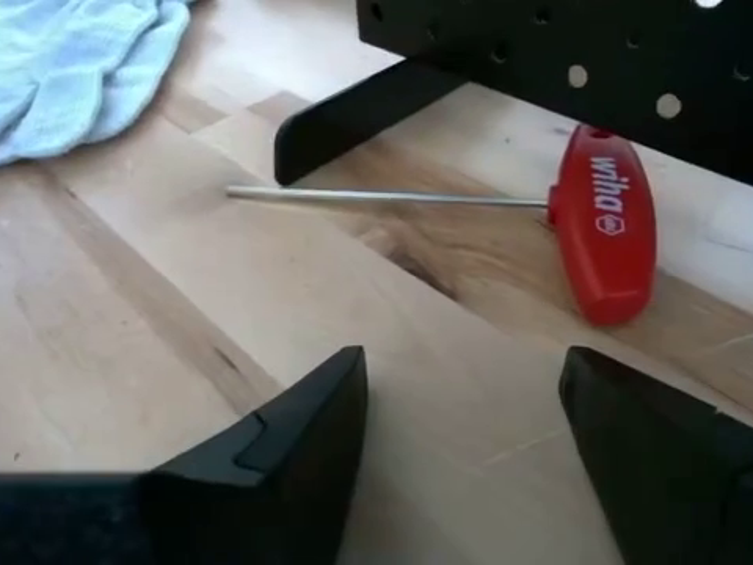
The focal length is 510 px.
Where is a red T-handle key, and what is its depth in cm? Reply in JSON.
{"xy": [603, 228], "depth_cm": 11.1}
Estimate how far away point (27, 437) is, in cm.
9.0
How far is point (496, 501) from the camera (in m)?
0.088
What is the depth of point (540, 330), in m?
0.109
